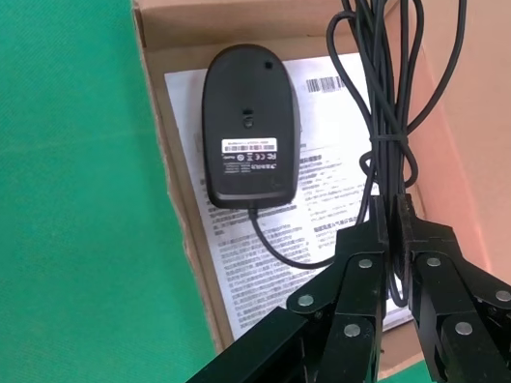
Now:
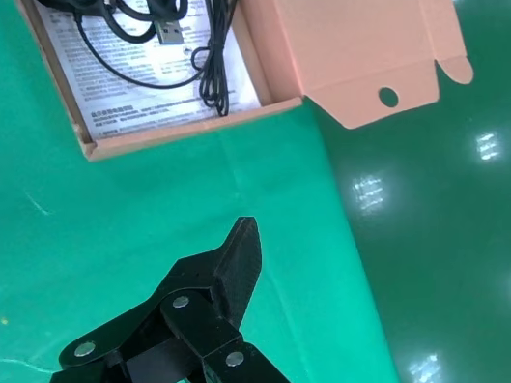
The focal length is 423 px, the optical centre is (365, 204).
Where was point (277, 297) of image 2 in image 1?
out of view
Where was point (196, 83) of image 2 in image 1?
hidden
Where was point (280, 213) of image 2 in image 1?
out of view
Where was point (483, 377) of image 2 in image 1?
out of view
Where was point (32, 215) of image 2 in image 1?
out of view
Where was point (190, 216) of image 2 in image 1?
out of view
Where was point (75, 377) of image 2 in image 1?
on the gripper
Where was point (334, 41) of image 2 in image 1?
out of view
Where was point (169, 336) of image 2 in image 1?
on the gripper
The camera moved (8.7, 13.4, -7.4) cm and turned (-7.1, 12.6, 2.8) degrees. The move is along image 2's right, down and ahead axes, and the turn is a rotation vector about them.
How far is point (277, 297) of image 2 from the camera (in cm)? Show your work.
In image 1: out of view, so can't triangulate
Depth by eye ≈ 42.6 cm
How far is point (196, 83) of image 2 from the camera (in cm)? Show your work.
In image 1: hidden, so can't triangulate
Depth by eye ≈ 38.5 cm
